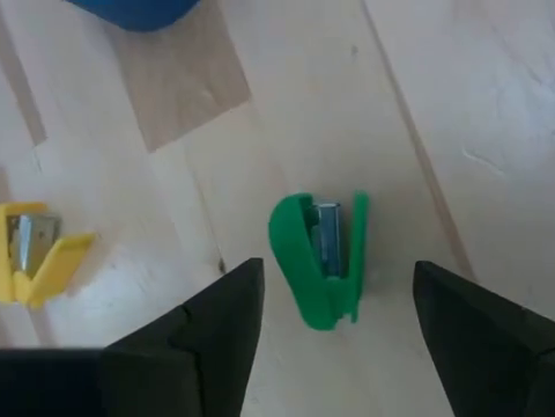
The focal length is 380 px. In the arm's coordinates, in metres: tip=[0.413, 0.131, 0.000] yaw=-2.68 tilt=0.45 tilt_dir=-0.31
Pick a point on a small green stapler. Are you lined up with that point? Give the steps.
Small green stapler: at (322, 260)
Going straight down, the gripper lands at: (340, 274)
Offset right in the picture ≈ -0.004 m
Offset up in the picture ≈ 0.004 m
Picture right, in the arm's axes = (cos(yaw), sin(yaw)) = (cos(-2.68), sin(-2.68)) = (-0.895, -0.445)
Picture up, in the arm's axes = (-sin(yaw), cos(yaw)) = (0.445, -0.895)
Move = offset right * picture right + offset up * picture up = -0.004 * (-0.895, -0.445) + 0.004 * (0.445, -0.895) = (0.005, -0.002) m
New position = tip + move = (0.413, 0.131) + (0.005, -0.002) = (0.418, 0.129) m
Length of the move = sqrt(0.005^2 + (-0.002)^2) = 0.005 m
Lined up (within 0.02 m)? 0.005 < 0.02, so yes
